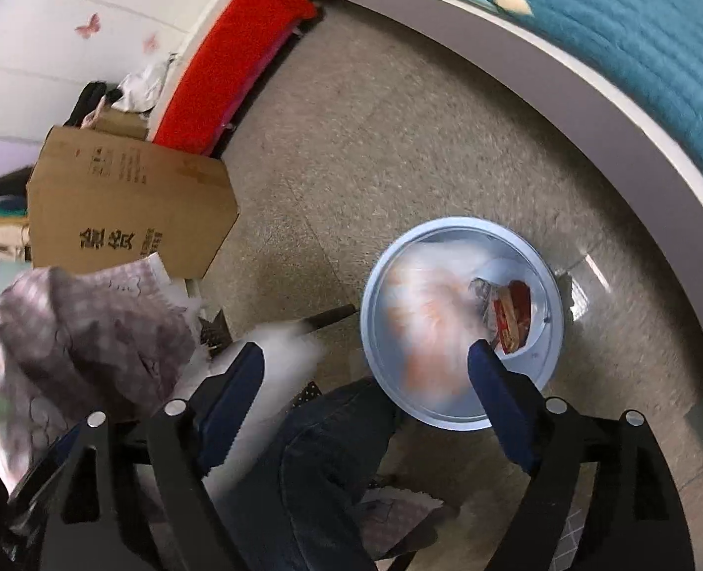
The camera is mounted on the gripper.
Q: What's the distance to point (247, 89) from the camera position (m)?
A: around 0.988 meters
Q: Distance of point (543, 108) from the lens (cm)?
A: around 22.3 centimeters
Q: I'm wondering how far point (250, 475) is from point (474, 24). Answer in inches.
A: around 17.1 inches
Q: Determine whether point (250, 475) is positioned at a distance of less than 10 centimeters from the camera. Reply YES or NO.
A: NO
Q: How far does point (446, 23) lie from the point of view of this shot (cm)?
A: around 22.1 centimeters
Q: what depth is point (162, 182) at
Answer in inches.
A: around 35.0 inches
